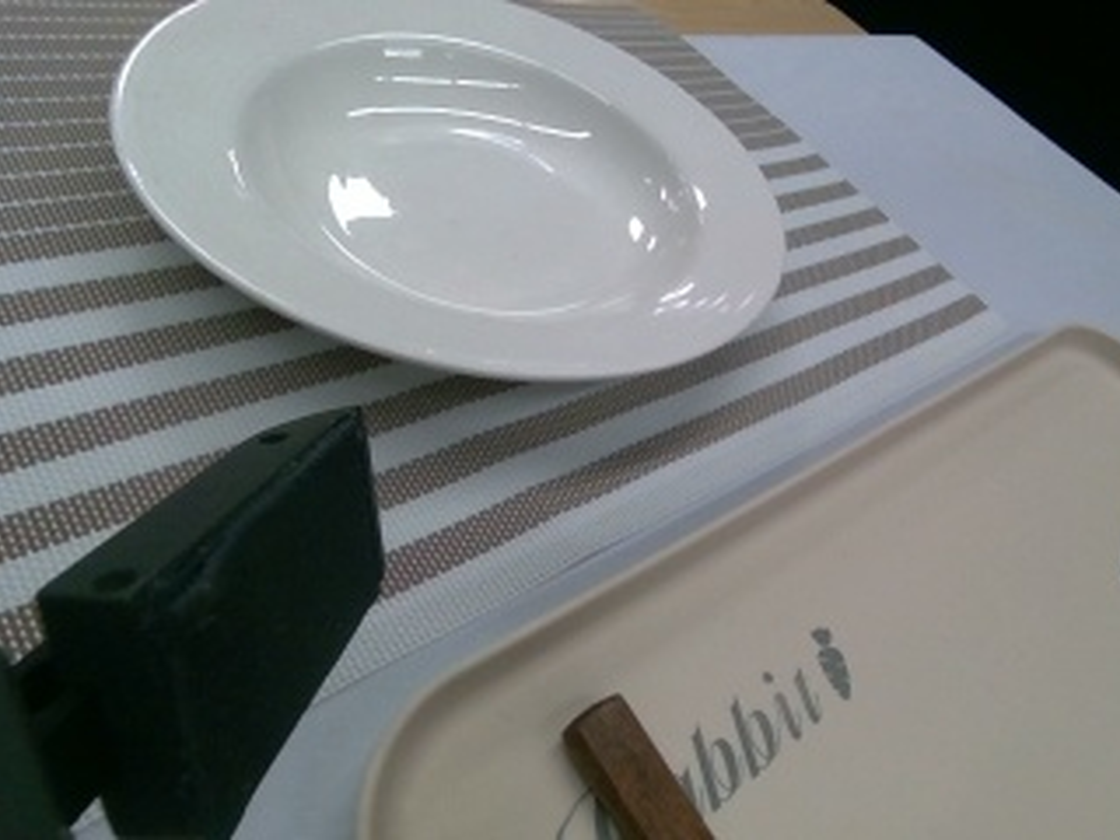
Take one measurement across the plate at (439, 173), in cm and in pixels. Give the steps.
Actual size ≈ 20.6 cm
Edges: (134, 190), (768, 190)
Apparent size = 768 − 134 = 634 px
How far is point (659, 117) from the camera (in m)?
0.32
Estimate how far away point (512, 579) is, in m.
0.20
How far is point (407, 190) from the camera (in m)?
0.27
